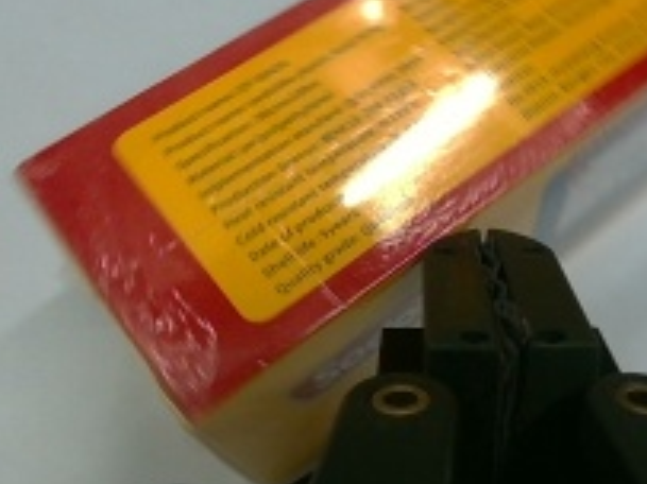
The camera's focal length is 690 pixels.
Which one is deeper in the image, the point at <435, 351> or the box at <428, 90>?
box at <428, 90>
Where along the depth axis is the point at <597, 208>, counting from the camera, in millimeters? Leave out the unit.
155
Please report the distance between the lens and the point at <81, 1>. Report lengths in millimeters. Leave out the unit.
219
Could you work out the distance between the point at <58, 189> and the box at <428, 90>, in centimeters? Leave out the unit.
6.6
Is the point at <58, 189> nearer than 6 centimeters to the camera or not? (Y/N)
N.
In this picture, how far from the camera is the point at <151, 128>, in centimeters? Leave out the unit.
12.8
